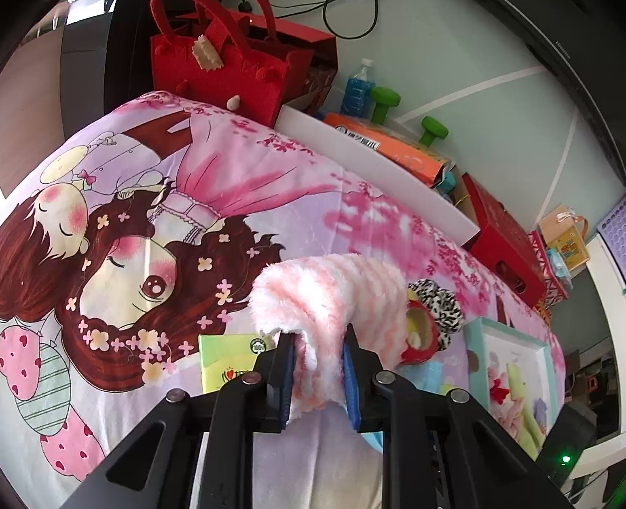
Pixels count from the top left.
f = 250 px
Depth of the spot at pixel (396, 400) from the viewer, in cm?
The depth of the spot at pixel (396, 400) is 6.1 cm.

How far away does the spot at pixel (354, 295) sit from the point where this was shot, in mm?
The estimated depth of the spot at pixel (354, 295) from the camera is 130 mm.

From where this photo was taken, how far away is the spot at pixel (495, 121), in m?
The camera sees the spot at pixel (495, 121) at a depth of 0.461 m.

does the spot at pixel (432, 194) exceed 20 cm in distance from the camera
yes

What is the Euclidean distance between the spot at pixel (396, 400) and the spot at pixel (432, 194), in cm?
The spot at pixel (396, 400) and the spot at pixel (432, 194) are 38.2 cm apart.

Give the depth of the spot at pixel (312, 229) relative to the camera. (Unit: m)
Seen from the camera, the spot at pixel (312, 229) lies at a depth of 0.257 m.

